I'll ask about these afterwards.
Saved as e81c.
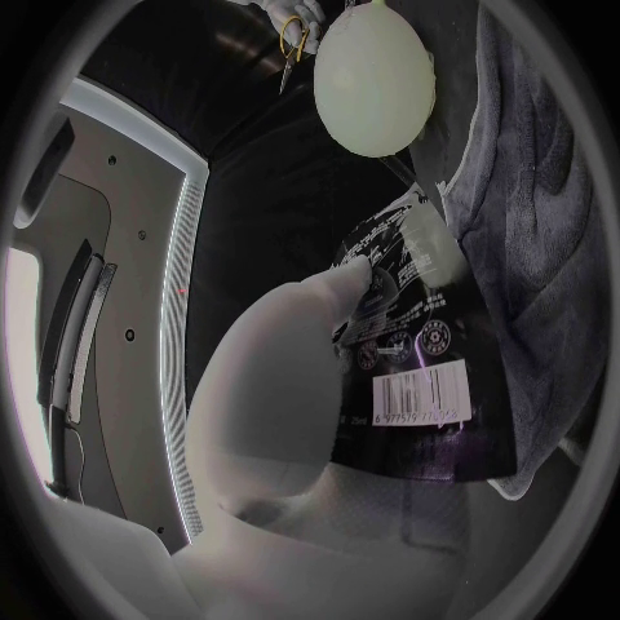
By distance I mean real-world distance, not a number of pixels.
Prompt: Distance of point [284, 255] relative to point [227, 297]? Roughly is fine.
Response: approx. 43 centimeters

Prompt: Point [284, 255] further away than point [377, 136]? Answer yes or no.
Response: yes

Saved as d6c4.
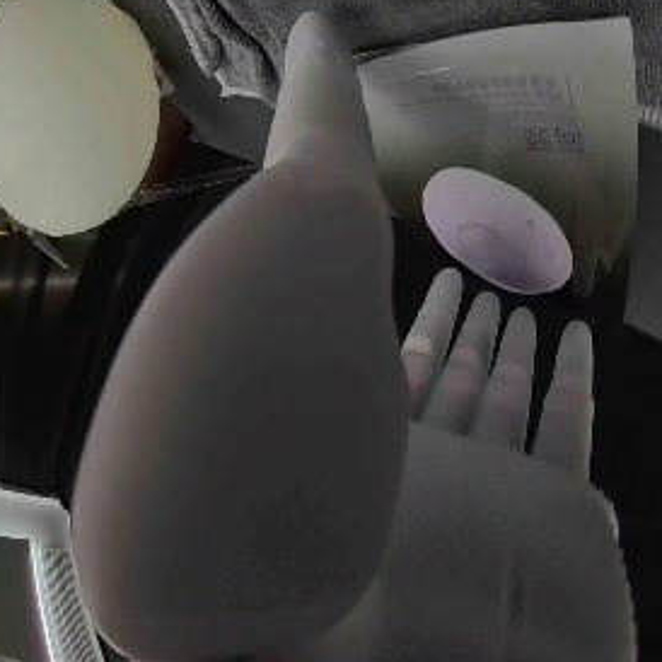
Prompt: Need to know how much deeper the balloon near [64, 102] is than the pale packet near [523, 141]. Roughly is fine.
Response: approx. 6 centimeters

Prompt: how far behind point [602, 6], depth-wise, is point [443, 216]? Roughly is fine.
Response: approx. 12 centimeters

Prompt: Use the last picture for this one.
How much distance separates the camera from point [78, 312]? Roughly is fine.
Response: approx. 107 centimeters

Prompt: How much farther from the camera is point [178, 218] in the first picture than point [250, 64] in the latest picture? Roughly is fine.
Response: 95 centimeters

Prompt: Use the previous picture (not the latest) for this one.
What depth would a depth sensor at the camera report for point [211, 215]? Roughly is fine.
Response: approx. 116 centimeters

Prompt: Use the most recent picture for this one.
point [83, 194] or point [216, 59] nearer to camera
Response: point [216, 59]

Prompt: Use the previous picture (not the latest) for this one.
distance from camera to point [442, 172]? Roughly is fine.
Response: approx. 19 centimeters

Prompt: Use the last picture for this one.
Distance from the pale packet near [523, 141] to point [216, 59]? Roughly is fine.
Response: approx. 18 centimeters

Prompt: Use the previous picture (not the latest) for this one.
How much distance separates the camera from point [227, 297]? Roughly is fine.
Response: approx. 98 centimeters

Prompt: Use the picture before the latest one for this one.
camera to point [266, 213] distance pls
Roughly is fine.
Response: approx. 90 centimeters

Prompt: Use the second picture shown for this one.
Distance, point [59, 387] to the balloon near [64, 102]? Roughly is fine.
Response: approx. 135 centimeters

